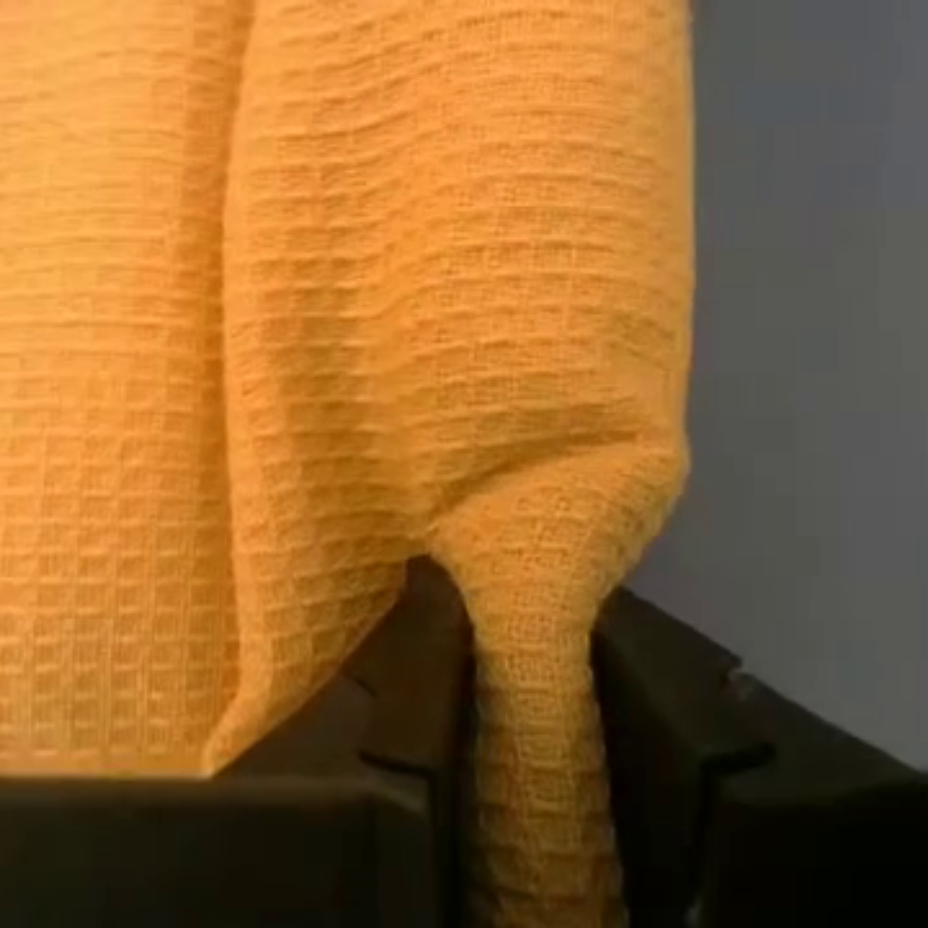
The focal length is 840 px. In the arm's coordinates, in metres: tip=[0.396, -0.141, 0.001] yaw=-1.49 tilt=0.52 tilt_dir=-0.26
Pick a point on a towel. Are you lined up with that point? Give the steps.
Towel: at (534, 599)
Spot straight below the gripper: (505, 619)
Error right in the picture: about -0.005 m, after correcting for the viewing angle (in raw pixels, the point is right of the landing spot)
Error up in the picture: about 0.002 m
Picture right, in the arm's axes = (cos(yaw), sin(yaw)) = (cos(-1.49), sin(-1.49)) = (0.081, -0.997)
Picture up, in the arm's axes = (-sin(yaw), cos(yaw)) = (0.997, 0.081)
Move = error right * picture right + error up * picture up = -0.005 * (0.081, -0.997) + 0.002 * (0.997, 0.081) = (0.002, 0.005) m
Goal = tip + move = (0.396, -0.141) + (0.002, 0.005) = (0.398, -0.136) m
Length of the move = sqrt(0.002^2 + 0.005^2) = 0.005 m
Lined up (within 0.02 m)? 0.005 < 0.02, so yes
